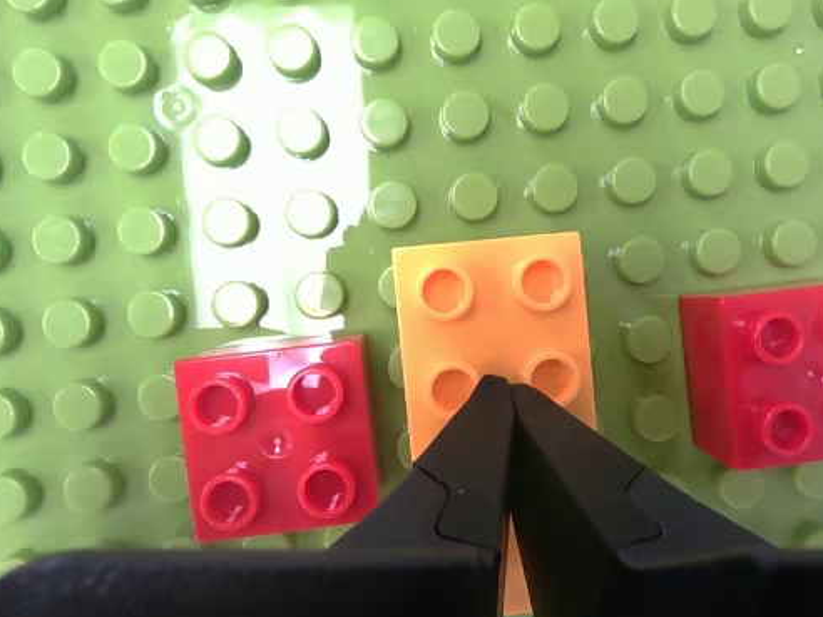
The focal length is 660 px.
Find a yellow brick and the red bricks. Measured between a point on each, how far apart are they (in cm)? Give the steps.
Yellow brick: pixel (494, 303), depth ≈ 10.2 cm
Red bricks: pixel (276, 432), depth ≈ 9.8 cm
Offset in the image plane ≈ 3.8 cm
Depth offset = 10.2 - 9.8 = 0.4 cm
Straight-line distance = sqrt(offset in the image plane^2 + depth offset^2) = sqrt(3.8^2 + 0.4^2) = 3.8 cm
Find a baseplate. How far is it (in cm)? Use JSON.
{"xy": [661, 61], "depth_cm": 11.4}
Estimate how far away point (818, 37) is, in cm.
11.5
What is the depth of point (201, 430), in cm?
9.6
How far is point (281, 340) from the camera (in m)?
0.11
